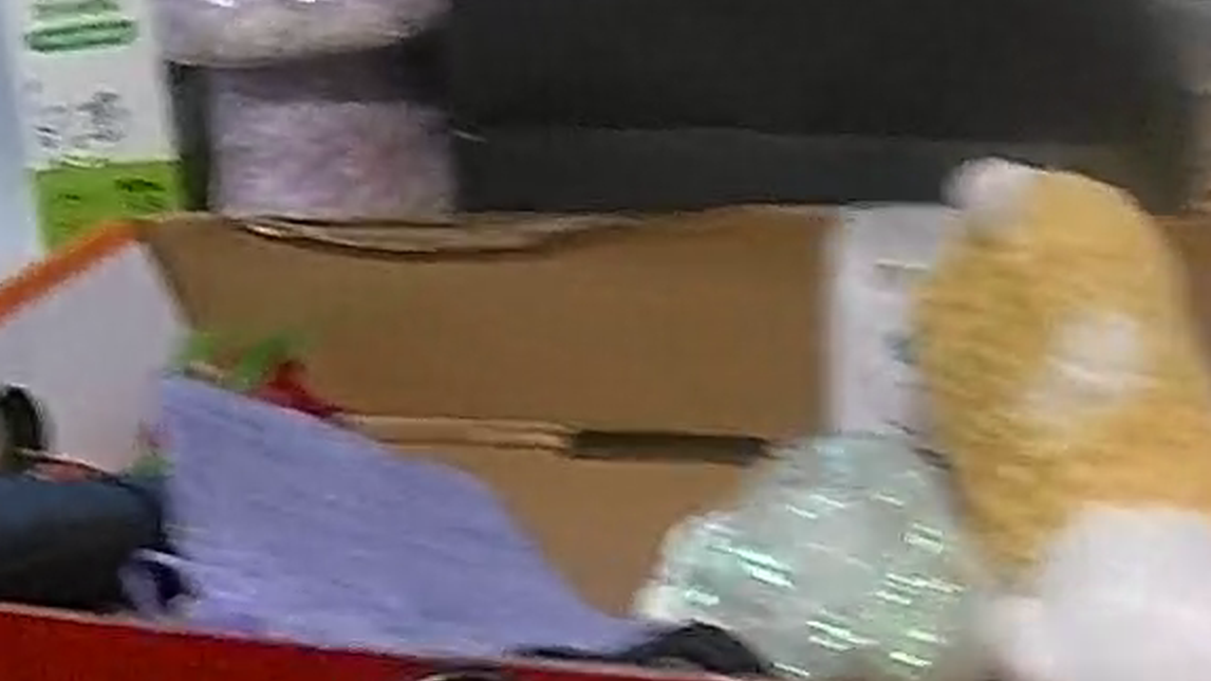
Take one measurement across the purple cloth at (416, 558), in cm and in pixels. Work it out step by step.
True size ~ 9.9 cm
Edges: (168, 496), (584, 601)
Size in pixels = sqrt((584 - 168)**2 + (601 - 496)**2) = 429 px
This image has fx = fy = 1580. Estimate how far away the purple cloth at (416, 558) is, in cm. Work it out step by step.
Distance from the camera = focal length * true size / size in pixels = 1580 * 9.9 / 429 = 36.5 cm
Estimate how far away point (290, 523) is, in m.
0.345
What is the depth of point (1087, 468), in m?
0.262
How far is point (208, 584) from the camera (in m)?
0.298
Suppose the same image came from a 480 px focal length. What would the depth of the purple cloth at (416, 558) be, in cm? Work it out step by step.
Distance from the camera = focal length * true size / size in pixels = 480 * 9.9 / 429 = 11.1 cm
